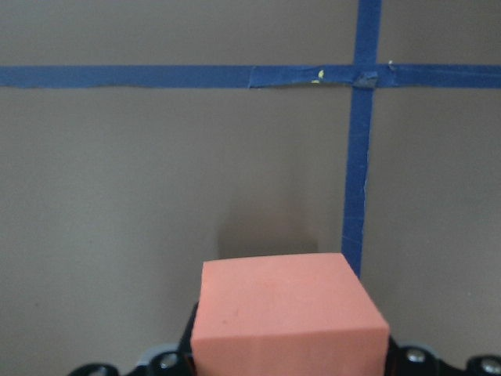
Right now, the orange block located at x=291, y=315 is 2 inches from the gripper tips.
